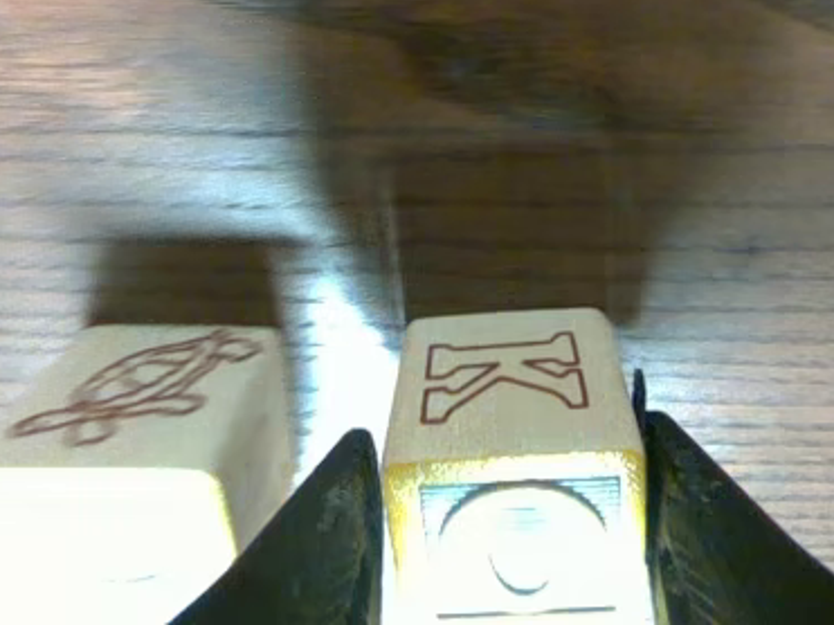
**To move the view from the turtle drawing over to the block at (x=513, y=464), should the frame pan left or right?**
Right

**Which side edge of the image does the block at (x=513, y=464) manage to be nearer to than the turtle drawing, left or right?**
Right

